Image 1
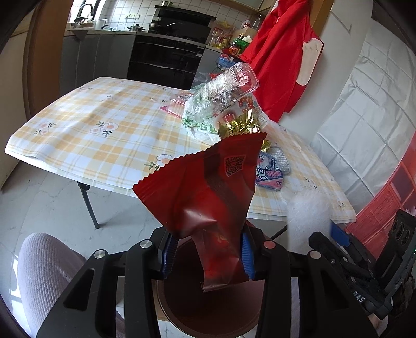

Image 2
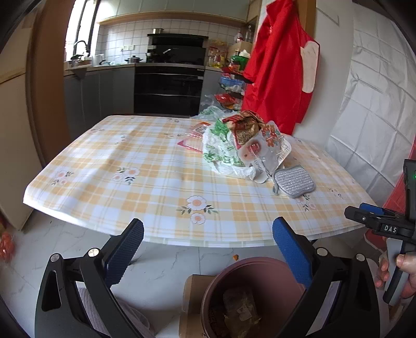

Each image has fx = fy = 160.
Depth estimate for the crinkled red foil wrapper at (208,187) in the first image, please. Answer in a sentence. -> Measured from the camera, the crinkled red foil wrapper at (208,187) in the first image is 9.0 cm away.
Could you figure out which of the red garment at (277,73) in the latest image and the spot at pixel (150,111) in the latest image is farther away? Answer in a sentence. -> For the red garment at (277,73) in the latest image versus the spot at pixel (150,111) in the latest image, the deeper object is the spot at pixel (150,111) in the latest image.
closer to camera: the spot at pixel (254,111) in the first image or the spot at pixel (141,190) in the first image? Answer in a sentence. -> Looking at the spot at pixel (254,111) in the first image and the spot at pixel (141,190) in the first image, what sits nearer the lens is the spot at pixel (141,190) in the first image.
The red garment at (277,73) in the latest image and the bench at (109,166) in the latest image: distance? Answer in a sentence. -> distance from the red garment at (277,73) in the latest image to the bench at (109,166) in the latest image is roughly 75.9 cm
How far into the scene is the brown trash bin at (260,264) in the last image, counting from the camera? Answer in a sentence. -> Along the camera's viewing axis, the brown trash bin at (260,264) in the last image is 33.0 cm out.
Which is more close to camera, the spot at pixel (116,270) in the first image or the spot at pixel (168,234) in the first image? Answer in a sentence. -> In the depth comparison of the spot at pixel (116,270) in the first image and the spot at pixel (168,234) in the first image, the closer one is the spot at pixel (116,270) in the first image.
